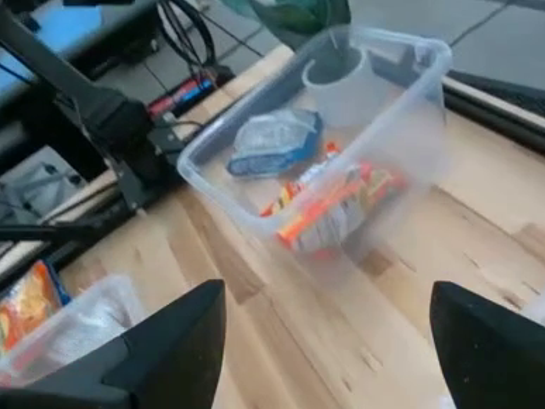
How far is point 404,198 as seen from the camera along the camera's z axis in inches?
19.09

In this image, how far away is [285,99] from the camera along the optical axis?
62.6 centimetres

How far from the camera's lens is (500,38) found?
6.520 feet

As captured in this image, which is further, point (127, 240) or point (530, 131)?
point (127, 240)

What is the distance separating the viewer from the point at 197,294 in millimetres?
96

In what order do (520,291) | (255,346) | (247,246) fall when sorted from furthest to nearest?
(247,246) → (255,346) → (520,291)

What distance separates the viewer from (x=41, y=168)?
9.853ft

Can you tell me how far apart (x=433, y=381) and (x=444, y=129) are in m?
0.253

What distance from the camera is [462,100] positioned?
56.0 centimetres

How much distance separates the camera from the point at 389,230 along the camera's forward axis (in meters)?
0.495

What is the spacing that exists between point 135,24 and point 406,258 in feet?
2.733

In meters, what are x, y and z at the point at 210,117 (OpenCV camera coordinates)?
(-0.110, -0.155, 0.833)

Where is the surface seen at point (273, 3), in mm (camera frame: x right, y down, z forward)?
(2, -223, 518)

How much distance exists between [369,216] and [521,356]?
0.394m

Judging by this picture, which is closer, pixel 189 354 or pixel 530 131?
pixel 189 354

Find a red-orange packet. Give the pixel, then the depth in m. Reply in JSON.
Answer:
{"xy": [331, 206], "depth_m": 0.411}

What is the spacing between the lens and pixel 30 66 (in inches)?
24.45

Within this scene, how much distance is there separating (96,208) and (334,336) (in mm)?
486
